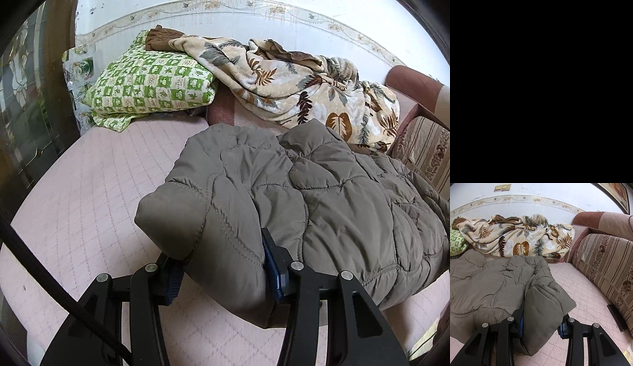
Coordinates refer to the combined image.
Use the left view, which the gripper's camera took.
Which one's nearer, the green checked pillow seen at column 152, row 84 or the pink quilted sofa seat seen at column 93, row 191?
That would be the pink quilted sofa seat.
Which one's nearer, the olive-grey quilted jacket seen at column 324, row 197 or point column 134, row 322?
That would be point column 134, row 322.
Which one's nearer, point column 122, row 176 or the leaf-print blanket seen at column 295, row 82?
That would be point column 122, row 176.
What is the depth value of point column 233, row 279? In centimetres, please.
It's roughly 8.2cm from the lens.
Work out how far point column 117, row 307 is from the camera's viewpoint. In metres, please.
Approximately 0.055m.
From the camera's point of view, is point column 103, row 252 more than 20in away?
No
